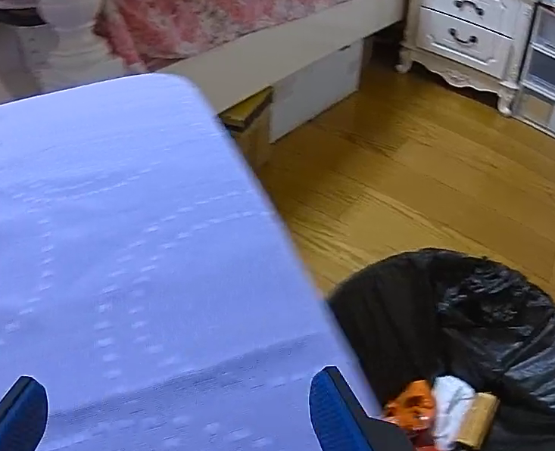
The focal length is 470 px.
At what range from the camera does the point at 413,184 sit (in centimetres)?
131.7

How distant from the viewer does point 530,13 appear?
4.942 feet

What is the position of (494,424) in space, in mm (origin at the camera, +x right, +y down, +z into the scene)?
(198, 164, 349)

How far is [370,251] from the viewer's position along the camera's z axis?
1.09m

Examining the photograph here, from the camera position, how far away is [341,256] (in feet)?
3.49

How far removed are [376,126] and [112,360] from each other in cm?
150.1

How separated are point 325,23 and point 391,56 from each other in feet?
2.86

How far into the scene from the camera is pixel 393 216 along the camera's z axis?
1200 millimetres

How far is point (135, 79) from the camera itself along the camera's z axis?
0.33 m

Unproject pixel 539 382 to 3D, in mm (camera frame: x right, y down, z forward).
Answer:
(235, 125, 341)

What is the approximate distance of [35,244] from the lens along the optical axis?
0.19 m

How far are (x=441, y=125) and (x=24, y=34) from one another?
4.559 feet

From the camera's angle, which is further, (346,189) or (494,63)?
(494,63)

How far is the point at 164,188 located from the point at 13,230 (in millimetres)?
78

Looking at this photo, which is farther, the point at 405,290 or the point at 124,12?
the point at 124,12

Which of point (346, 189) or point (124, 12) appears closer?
point (124, 12)

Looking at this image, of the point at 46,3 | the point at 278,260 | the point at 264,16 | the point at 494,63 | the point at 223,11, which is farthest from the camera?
the point at 494,63

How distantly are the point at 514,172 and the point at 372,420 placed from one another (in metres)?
1.60

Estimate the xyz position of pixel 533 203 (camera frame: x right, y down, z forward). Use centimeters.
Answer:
(83.5, -8.4, 133.9)

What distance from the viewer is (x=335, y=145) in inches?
55.90

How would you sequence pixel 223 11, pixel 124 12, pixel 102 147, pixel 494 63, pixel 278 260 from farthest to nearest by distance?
pixel 494 63, pixel 223 11, pixel 124 12, pixel 102 147, pixel 278 260

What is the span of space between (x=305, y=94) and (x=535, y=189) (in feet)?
2.73

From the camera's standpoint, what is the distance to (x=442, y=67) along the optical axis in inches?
72.72
